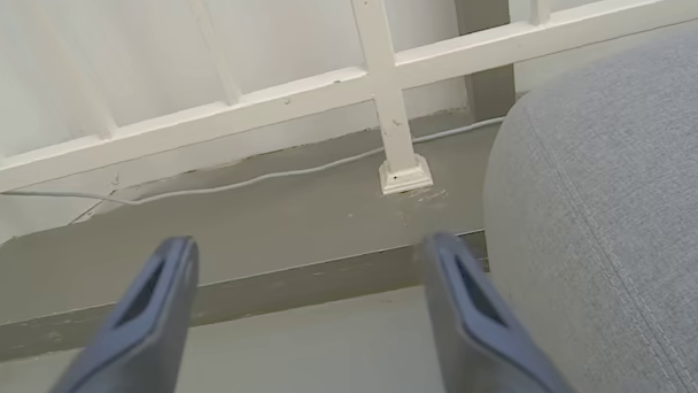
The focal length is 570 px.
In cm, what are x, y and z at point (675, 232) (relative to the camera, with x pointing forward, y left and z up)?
(29.8, -16.3, -1.8)

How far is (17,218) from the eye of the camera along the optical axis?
0.99 metres

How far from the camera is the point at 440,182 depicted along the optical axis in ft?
2.68

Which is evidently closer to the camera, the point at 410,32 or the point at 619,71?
the point at 619,71

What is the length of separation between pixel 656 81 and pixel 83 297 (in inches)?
29.44

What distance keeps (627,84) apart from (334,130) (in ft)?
2.13

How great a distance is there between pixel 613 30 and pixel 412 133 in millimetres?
343

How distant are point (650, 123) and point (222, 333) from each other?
59.4 cm

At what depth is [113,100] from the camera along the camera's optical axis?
0.99 m

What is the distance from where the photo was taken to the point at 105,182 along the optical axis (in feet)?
3.40

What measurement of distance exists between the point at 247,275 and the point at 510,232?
0.41m

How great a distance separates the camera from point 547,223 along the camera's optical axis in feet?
1.23

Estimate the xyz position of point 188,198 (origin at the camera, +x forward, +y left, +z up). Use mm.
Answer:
(956, 277, -4)

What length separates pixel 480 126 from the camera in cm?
91.2

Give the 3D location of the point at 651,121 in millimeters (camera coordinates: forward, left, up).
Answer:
(364, -184, 46)

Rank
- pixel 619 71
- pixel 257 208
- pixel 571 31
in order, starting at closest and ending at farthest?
pixel 619 71
pixel 571 31
pixel 257 208

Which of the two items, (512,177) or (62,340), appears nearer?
(512,177)

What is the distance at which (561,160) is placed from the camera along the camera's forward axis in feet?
1.28

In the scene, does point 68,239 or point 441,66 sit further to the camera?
point 68,239

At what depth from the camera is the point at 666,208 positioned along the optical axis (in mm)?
312

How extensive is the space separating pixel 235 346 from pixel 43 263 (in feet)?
1.30

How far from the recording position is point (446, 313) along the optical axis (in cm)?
9.3

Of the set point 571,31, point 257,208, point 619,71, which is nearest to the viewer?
point 619,71
